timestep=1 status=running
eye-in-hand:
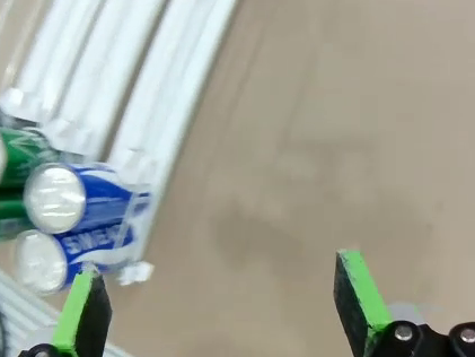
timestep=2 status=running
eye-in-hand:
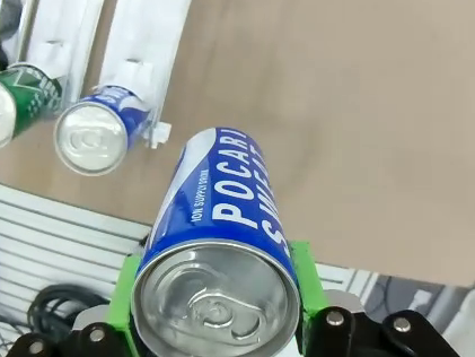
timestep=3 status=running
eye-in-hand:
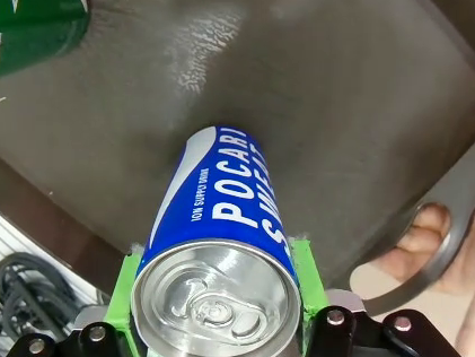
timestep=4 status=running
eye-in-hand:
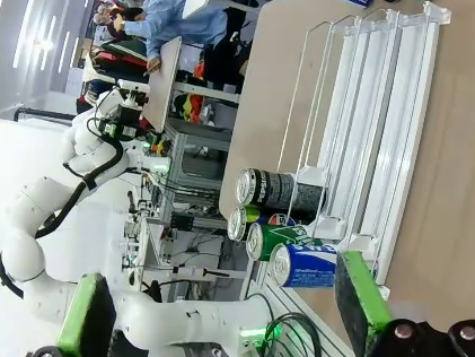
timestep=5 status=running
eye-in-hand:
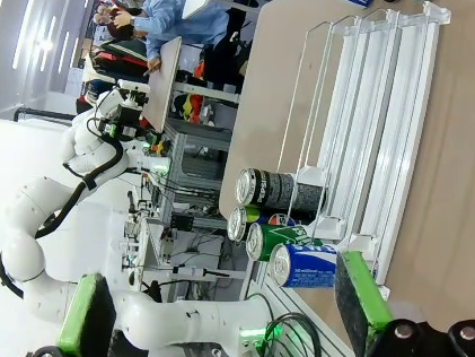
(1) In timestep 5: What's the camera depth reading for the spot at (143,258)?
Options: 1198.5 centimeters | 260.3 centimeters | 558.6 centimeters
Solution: 260.3 centimeters
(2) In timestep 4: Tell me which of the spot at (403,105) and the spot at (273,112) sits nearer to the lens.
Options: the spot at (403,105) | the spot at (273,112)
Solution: the spot at (403,105)
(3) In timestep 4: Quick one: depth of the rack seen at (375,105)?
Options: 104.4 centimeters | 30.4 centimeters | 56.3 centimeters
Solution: 56.3 centimeters
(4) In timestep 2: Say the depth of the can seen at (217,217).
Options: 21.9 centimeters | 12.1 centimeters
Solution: 12.1 centimeters
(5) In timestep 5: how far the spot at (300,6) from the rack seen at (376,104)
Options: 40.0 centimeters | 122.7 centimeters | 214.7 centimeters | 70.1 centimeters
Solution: 40.0 centimeters
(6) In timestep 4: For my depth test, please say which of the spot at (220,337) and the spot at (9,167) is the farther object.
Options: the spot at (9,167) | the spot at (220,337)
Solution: the spot at (9,167)
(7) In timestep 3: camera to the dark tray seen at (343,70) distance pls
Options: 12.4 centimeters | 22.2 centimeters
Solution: 22.2 centimeters
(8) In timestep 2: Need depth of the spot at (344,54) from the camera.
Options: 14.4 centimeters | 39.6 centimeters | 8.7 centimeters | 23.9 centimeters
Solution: 39.6 centimeters
